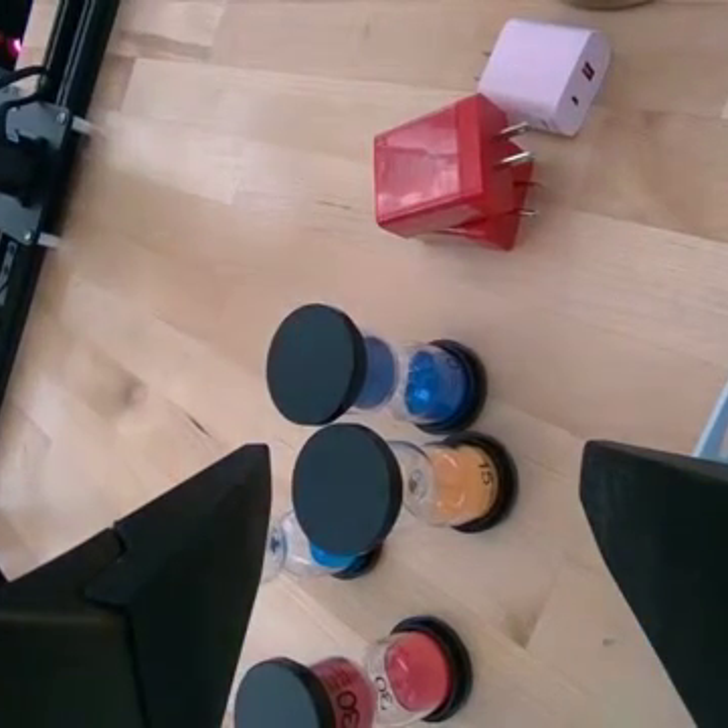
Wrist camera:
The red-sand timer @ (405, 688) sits 219mm from the gripper's fingertips.
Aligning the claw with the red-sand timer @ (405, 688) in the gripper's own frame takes 3mm right and 180mm down.
